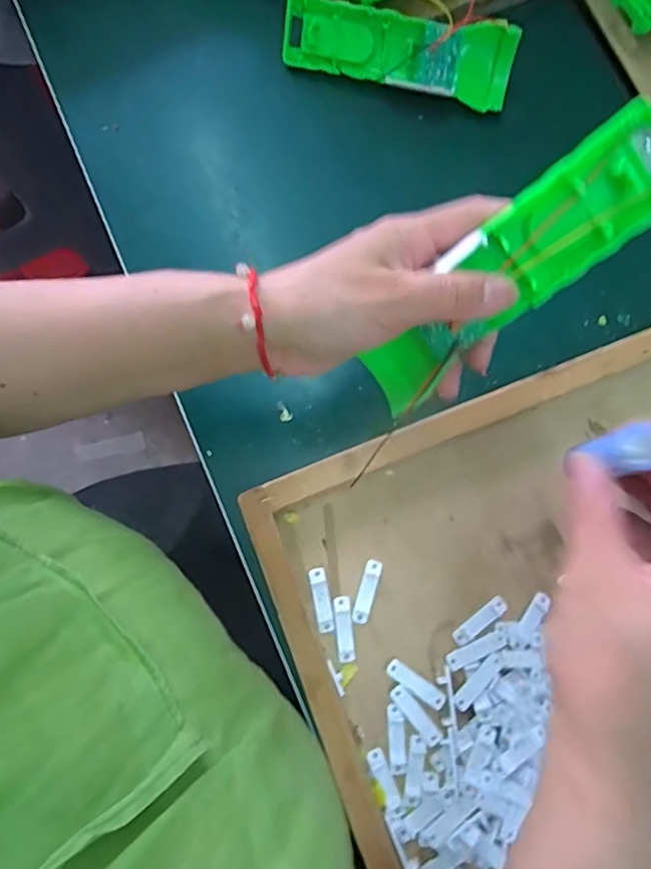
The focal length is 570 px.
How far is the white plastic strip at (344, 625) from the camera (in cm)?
34.3
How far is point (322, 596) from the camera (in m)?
0.344
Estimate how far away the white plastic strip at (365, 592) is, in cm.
34.9
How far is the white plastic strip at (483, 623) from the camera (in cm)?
34.7
